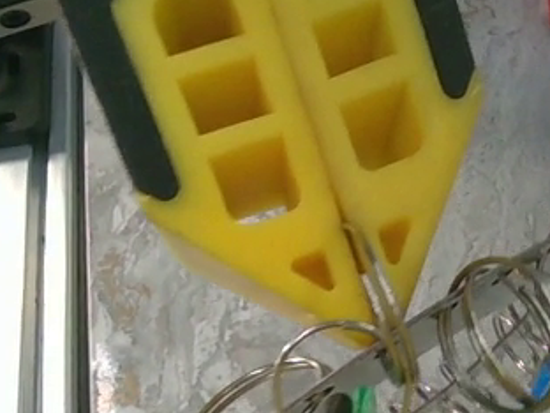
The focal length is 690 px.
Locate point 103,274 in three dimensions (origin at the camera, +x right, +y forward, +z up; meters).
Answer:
(-0.073, 0.304, -0.029)

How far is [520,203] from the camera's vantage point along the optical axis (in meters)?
0.30

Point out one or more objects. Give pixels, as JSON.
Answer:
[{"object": "keyring", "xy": [459, 309]}, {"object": "blue key", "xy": [543, 382]}]

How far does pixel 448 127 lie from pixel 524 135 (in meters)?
0.25

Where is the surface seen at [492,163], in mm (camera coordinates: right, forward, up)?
(102, 316, 20)

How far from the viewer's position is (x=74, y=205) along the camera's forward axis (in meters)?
0.33

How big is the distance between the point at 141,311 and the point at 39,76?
0.14 metres

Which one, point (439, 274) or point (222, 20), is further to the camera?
point (439, 274)

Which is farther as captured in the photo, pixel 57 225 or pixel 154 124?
pixel 57 225

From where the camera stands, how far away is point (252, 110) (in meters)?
0.10

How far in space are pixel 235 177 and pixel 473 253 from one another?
0.705 feet

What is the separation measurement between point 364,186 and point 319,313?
0.74 inches

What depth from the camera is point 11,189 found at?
33.5cm

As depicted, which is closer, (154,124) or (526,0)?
(154,124)

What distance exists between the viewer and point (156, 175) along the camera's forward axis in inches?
3.66

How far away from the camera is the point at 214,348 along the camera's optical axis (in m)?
0.28

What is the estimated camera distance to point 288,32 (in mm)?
94

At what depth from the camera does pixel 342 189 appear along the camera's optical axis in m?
0.10
